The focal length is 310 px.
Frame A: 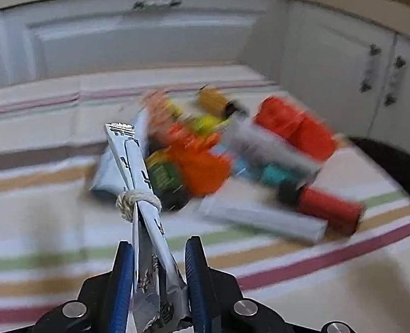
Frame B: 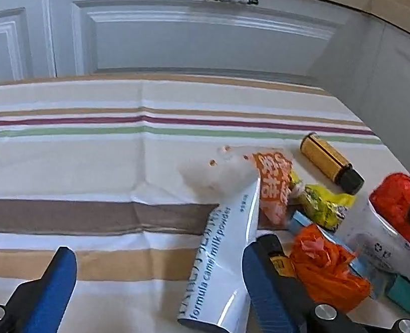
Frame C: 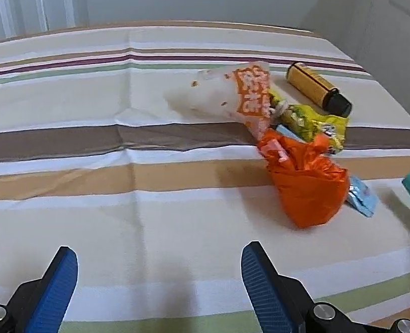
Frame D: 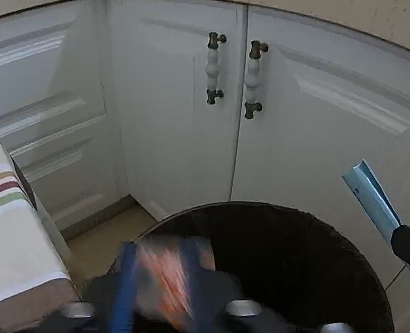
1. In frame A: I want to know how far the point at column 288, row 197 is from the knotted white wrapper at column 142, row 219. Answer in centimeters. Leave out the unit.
14.2
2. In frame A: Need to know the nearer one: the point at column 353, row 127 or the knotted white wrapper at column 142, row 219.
knotted white wrapper at column 142, row 219
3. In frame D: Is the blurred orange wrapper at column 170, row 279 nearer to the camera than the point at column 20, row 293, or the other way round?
blurred orange wrapper at column 170, row 279
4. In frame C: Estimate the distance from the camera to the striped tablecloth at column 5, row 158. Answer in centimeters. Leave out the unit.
18.0
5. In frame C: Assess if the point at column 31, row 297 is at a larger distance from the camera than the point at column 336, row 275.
no
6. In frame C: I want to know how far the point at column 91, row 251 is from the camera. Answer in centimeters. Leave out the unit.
14.3
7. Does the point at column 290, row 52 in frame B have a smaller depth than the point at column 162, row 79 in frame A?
no
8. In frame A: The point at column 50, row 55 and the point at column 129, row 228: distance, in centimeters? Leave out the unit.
66.1
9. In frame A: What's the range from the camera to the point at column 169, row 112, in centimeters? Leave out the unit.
30.0
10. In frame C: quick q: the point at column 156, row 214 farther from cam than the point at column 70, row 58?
no
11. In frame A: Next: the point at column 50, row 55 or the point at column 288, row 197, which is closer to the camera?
point at column 288, row 197
